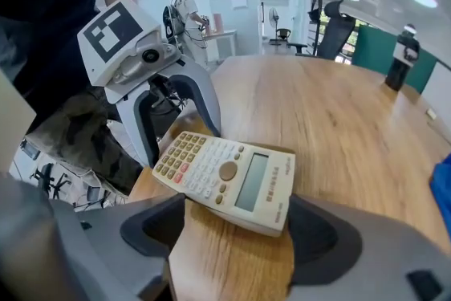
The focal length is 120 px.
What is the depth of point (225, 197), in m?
0.098
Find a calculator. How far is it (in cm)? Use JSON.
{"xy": [241, 181], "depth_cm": 10.5}
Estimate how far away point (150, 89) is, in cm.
12.1
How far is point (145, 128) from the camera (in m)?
0.124
